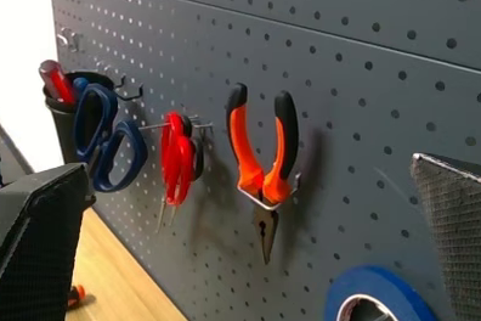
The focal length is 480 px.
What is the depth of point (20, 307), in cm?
6.8
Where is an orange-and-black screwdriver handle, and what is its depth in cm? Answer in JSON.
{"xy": [276, 189], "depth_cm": 33.9}
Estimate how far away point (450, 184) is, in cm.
9.1
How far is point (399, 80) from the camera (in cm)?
26.4
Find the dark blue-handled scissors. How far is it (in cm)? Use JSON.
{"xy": [100, 151], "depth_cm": 52.1}
